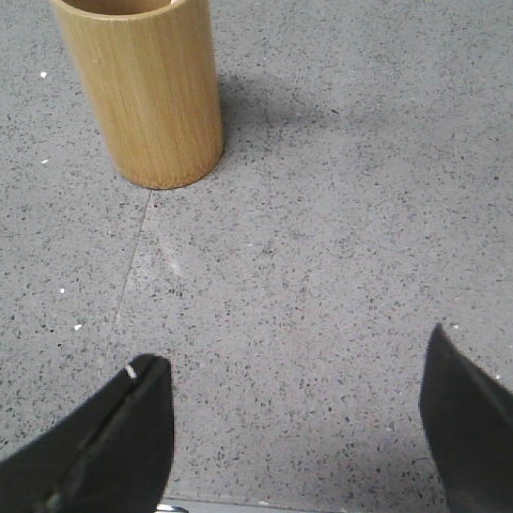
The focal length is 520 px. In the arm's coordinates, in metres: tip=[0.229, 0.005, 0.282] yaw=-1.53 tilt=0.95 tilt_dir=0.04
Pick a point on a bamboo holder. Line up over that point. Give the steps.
Bamboo holder: at (141, 52)
Spot straight below the gripper: (303, 504)
Offset right in the image ≈ -0.074 m
Offset up in the image ≈ 0.190 m
Image right, in the arm's axes = (cos(yaw), sin(yaw)) = (cos(-1.53), sin(-1.53)) = (0.041, -0.999)
Image up, in the arm's axes = (-sin(yaw), cos(yaw)) = (0.999, 0.041)
Move = offset right × image right + offset up × image up = -0.074 × (0.041, -0.999) + 0.190 × (0.999, 0.041) = (0.187, 0.082) m
Target = tip + move = (0.229, 0.005) + (0.187, 0.082) = (0.416, 0.087) m
Distance to move = √(0.187² + 0.082²) = 0.204 m
Lined up before moving (within 0.02 m)? 0.204 ≥ 0.02, so no
